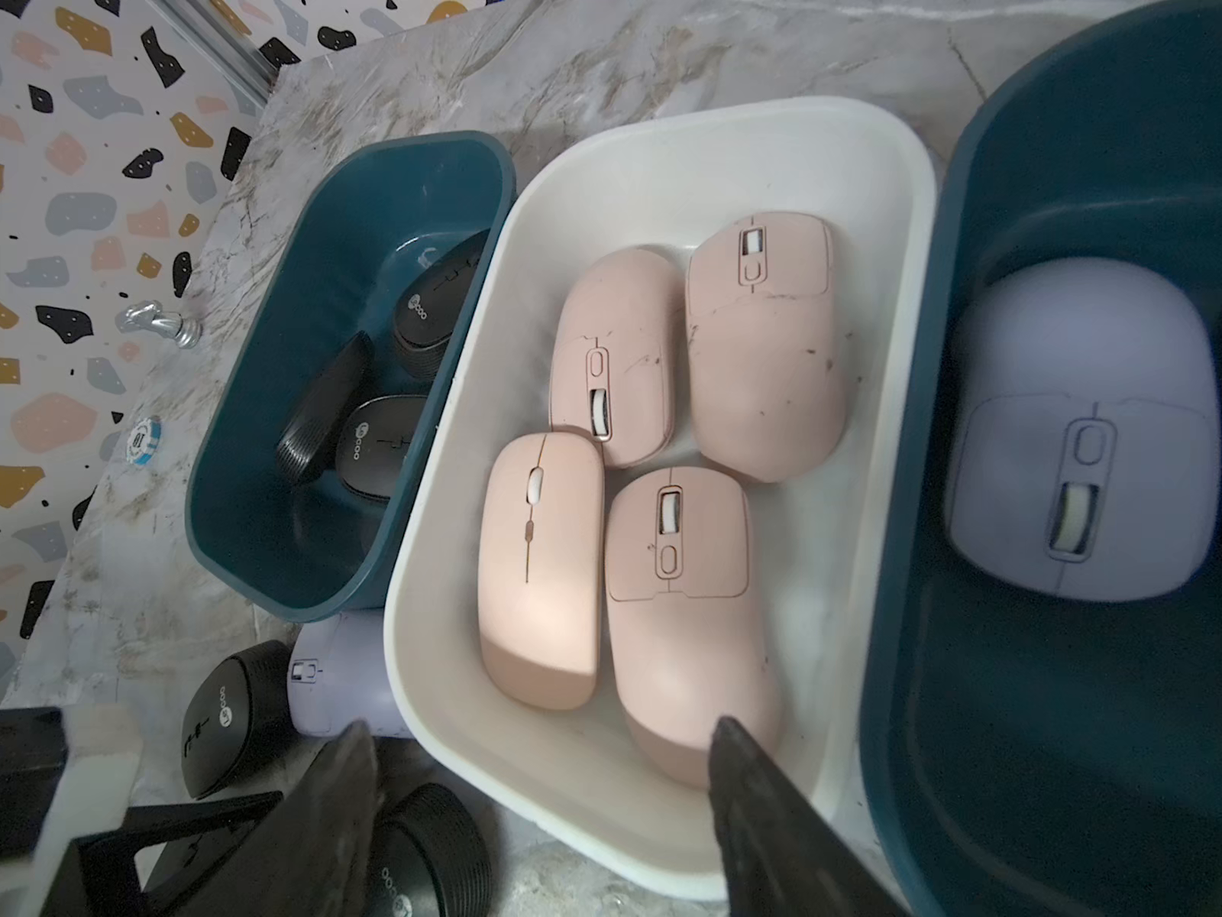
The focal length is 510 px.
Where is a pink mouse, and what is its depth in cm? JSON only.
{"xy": [684, 609], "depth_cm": 17.9}
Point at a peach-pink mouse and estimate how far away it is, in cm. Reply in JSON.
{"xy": [547, 482], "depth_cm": 21.9}
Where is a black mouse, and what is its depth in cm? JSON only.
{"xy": [379, 428], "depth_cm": 28.4}
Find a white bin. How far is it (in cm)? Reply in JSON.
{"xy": [654, 183], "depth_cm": 23.4}
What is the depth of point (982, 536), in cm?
15.9
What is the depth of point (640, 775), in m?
0.193
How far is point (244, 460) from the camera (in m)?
0.315
